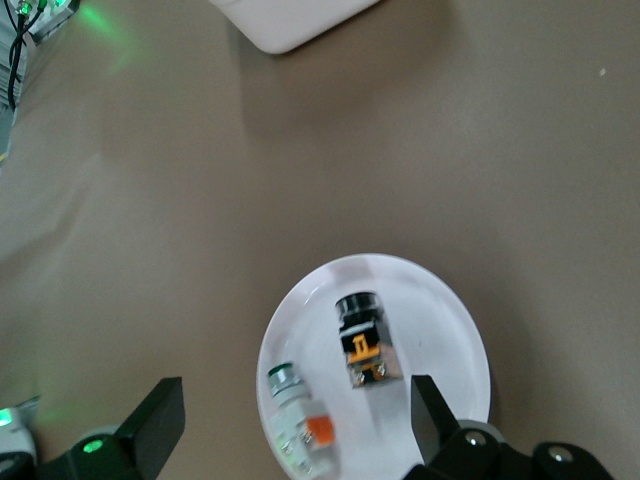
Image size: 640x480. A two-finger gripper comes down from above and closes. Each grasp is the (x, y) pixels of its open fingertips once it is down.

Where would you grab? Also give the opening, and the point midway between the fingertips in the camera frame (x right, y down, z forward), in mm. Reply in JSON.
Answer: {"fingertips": [[337, 343], [396, 330]], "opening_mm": 51, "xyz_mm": [34, 75, 304]}

